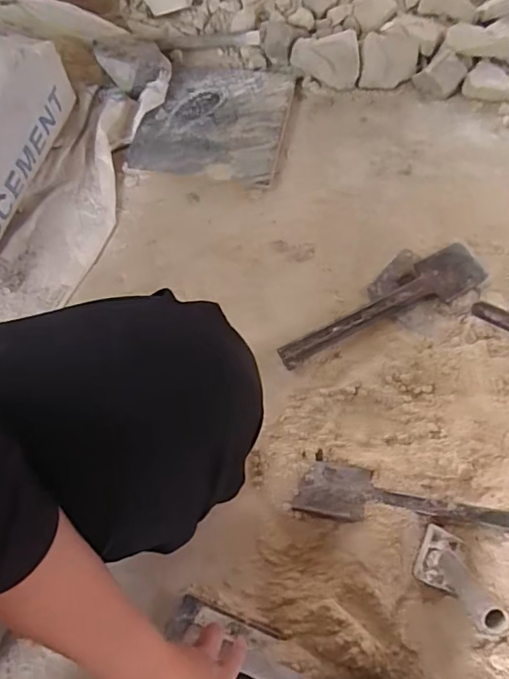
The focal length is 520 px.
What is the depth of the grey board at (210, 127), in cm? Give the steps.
Edges: (138, 127), (287, 127)
Actual span ≈ 25.9 cm
Apparent span = 287 − 138 = 149 px
Distance = focal length × actual span ÷ apparent span = 520 × 25.9 ÷ 149 = 90.4 cm
